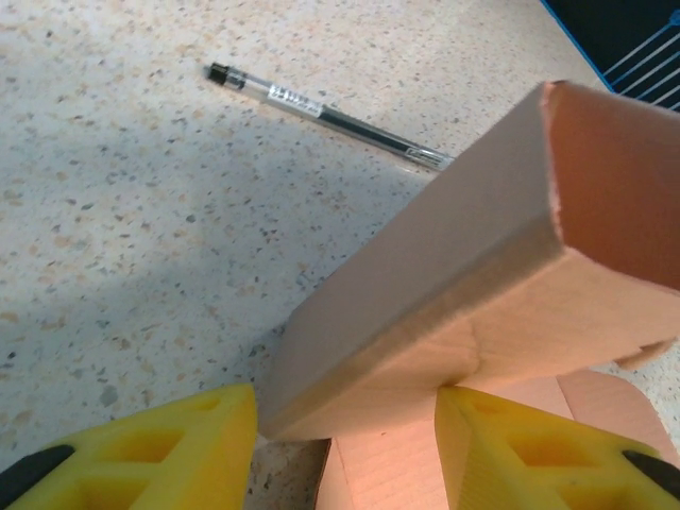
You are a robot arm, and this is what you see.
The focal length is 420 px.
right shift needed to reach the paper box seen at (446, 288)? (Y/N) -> Y
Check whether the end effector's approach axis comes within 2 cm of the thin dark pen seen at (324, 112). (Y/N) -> N
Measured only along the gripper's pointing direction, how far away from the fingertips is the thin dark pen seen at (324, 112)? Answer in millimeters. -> About 142 mm
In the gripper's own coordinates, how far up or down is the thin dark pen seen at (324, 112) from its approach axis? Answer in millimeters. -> Up 43 mm
